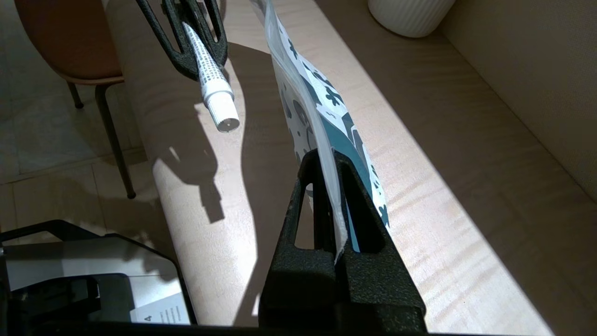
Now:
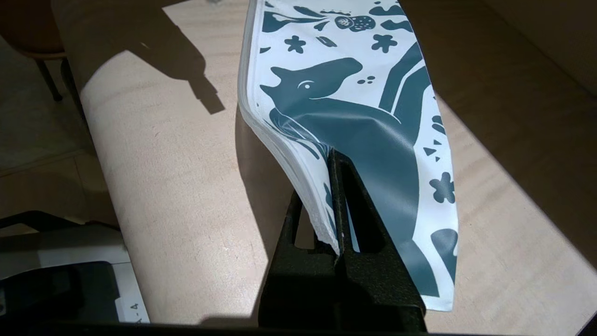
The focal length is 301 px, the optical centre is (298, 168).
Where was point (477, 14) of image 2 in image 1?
[478, 97]
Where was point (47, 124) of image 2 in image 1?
[68, 131]
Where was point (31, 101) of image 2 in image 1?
[54, 107]
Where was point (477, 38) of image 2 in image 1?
[476, 122]
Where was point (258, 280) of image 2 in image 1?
out of view
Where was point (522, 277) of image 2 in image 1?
out of view
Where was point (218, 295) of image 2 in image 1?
out of view
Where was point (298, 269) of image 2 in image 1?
on the gripper
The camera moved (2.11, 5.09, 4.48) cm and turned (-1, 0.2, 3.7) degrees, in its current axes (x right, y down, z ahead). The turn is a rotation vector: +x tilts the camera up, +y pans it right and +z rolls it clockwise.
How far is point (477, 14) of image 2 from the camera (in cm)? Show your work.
Match in image 1: (478, 97)
Lens distortion: small
Without the rotation = (478, 97) rotated by (1, -0.2, -3.7) degrees = (472, 80)
Parallax in y = 80 - 14 = 66 px
Pixels from centre = 80 - 168 = -88 px
Depth = (focal length * move down - pixels from centre * move ahead) / parallax = (301 * 5.09 - (-88) * 4.48) / 66 = (1532.09 - (-394.24)) / 66 = 1926.33 / 66 = 29.2 cm
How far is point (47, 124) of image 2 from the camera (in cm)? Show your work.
Match in image 1: (68, 131)
Lens distortion: small
Without the rotation = (68, 131) rotated by (1, -0.2, -3.7) degrees = (64, 141)
Parallax in x = 64 - 47 = 17 px
Pixels from centre = 64 - 298 = -234 px
Depth = (focal length * move right - pixels from centre * move ahead) / parallax = (301 * 2.11 - (-234) * 4.48) / 17 = (635.11 - (-1048.32)) / 17 = 1683.43 / 17 = 99.0 cm
